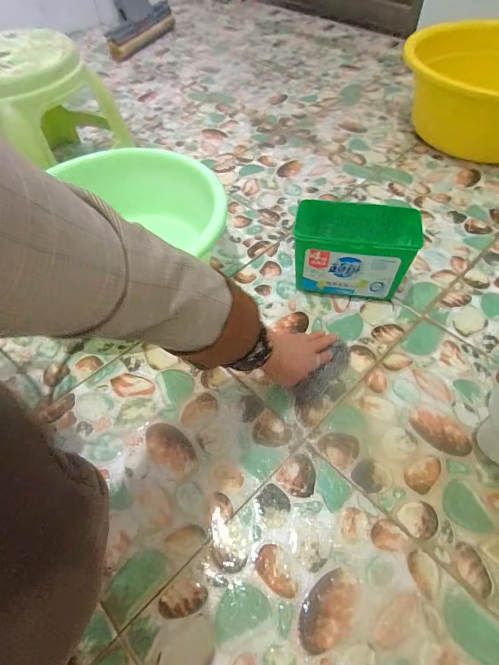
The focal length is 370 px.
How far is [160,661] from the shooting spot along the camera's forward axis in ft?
1.244

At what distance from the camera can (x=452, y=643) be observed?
0.379 meters

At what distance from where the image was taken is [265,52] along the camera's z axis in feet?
4.260

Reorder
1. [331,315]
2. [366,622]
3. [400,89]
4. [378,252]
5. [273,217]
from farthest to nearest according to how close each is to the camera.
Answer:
[400,89], [273,217], [331,315], [378,252], [366,622]

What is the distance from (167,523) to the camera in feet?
1.483

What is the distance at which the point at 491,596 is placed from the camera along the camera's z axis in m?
0.399

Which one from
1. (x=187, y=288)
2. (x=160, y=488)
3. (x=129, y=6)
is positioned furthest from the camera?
(x=129, y=6)

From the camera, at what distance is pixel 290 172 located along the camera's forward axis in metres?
0.868

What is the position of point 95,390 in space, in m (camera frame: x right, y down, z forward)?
(-0.235, 0.088, 0.564)

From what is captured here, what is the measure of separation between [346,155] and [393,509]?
2.539 feet

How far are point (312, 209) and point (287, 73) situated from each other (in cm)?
87.3

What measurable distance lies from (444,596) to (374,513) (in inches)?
4.00

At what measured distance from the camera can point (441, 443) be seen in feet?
1.615

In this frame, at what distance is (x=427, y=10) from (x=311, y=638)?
1612 millimetres

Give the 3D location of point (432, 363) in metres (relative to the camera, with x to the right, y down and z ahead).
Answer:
(0.276, 0.047, 0.557)

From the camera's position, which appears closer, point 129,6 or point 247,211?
point 247,211

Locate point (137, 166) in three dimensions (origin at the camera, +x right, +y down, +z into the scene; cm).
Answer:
(-21.8, -32.3, 72.0)

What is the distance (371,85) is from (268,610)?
131.3cm

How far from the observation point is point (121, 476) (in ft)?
1.600

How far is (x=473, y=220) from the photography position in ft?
2.431

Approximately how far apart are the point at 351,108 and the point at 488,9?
0.508 metres

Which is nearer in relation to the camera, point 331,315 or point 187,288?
point 187,288

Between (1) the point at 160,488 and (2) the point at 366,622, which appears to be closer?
(2) the point at 366,622
